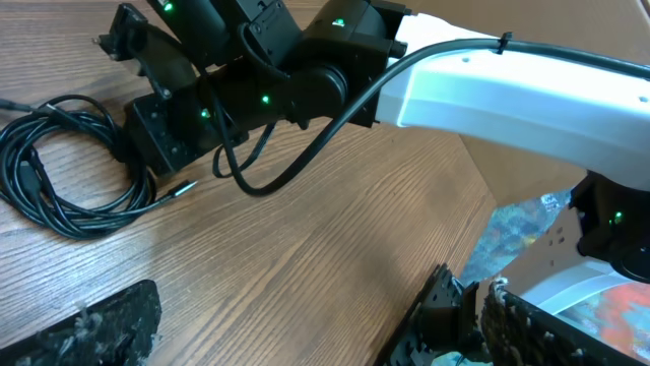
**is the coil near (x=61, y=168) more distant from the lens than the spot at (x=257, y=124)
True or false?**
True.

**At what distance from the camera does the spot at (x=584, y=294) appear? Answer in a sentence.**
The camera is separated from the spot at (x=584, y=294) by 287 millimeters.

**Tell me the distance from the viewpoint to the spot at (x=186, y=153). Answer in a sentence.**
The range from the camera to the spot at (x=186, y=153) is 293 millimeters.

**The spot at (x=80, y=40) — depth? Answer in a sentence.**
Measured from the camera, the spot at (x=80, y=40) is 363 millimeters away.

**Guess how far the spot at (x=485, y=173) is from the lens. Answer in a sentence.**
The spot at (x=485, y=173) sits 933 millimeters from the camera.

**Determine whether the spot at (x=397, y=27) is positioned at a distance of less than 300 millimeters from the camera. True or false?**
True.

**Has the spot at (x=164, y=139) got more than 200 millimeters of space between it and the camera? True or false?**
True.

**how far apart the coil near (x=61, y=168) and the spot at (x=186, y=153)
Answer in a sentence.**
Measured in 3D, the distance from the coil near (x=61, y=168) to the spot at (x=186, y=153) is 131 millimeters.

